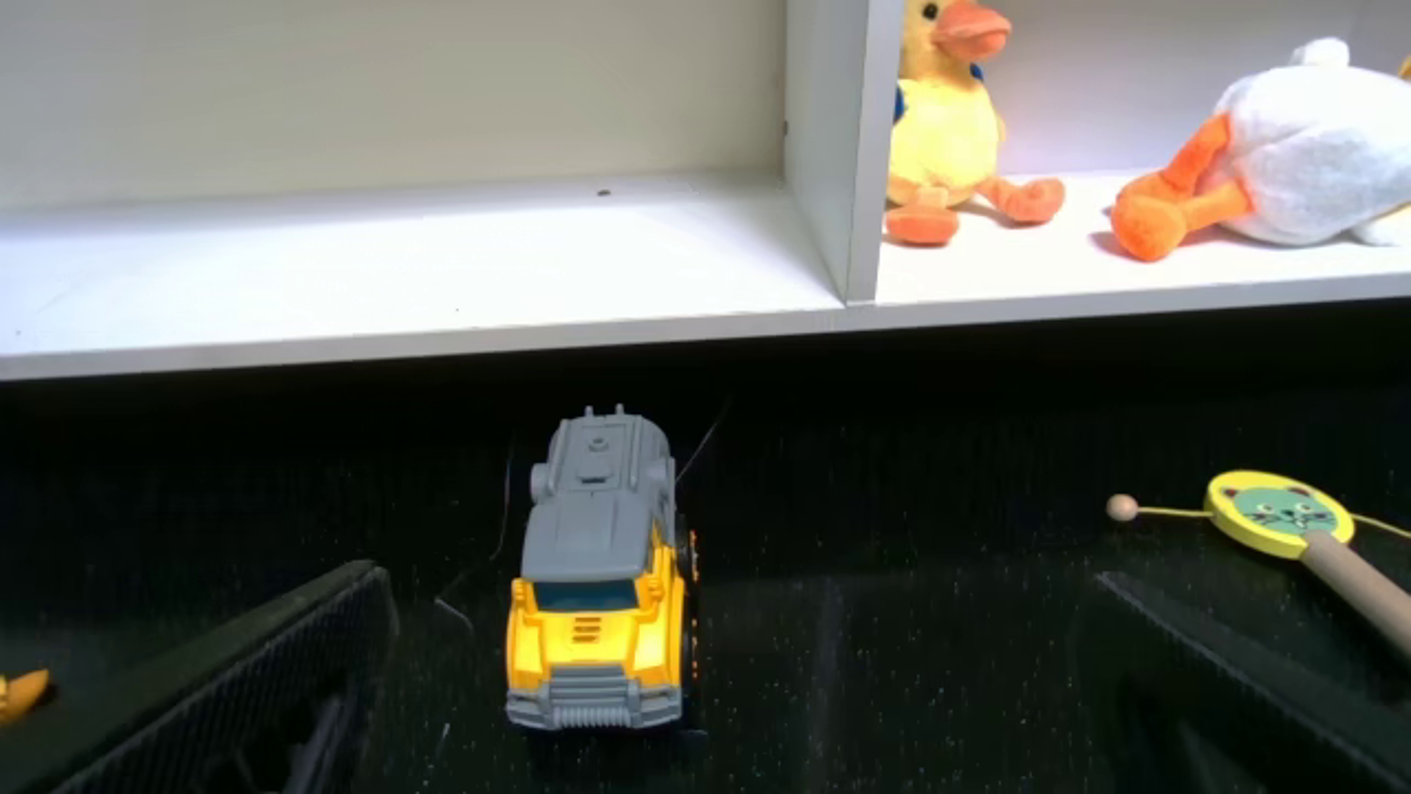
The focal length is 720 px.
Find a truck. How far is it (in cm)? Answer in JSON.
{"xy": [600, 638], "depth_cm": 22.4}
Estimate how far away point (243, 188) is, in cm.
45.0
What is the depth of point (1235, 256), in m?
0.32
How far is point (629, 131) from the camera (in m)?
0.44
